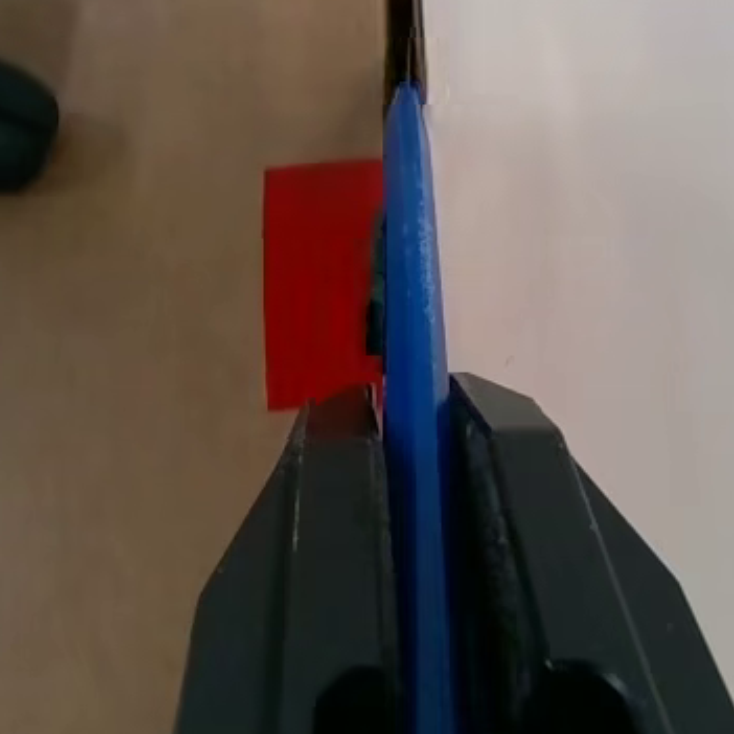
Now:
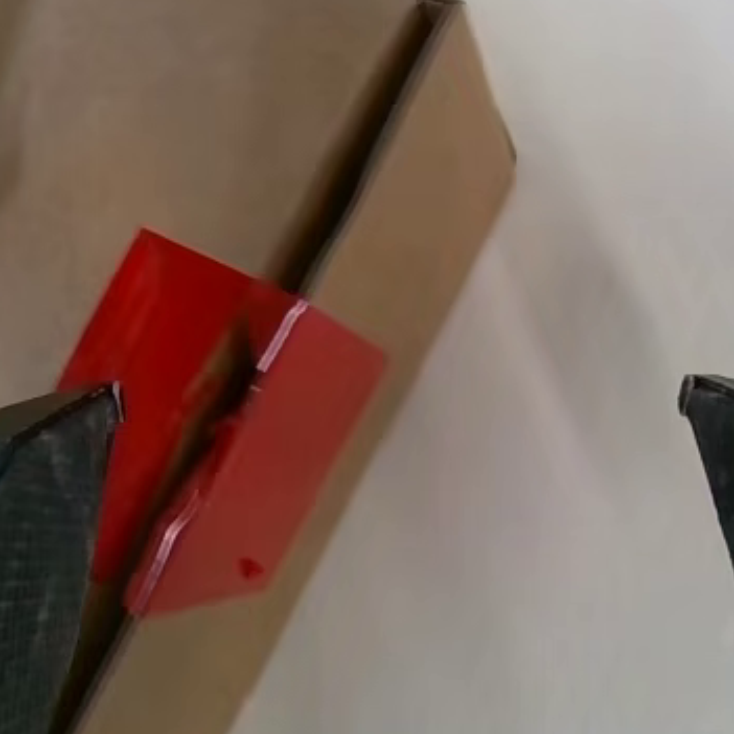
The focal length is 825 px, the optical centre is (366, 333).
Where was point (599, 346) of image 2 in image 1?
hidden
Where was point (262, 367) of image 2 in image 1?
moved
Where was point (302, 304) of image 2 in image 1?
moved
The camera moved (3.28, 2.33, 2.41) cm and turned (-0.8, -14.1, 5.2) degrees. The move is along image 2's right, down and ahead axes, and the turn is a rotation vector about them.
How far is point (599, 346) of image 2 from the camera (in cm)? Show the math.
Same point in image 1: hidden, so can't triangulate
Depth ≈ 15.0 cm
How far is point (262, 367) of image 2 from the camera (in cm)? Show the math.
Same point in image 1: it moved, so can't triangulate
Depth ≈ 11.7 cm
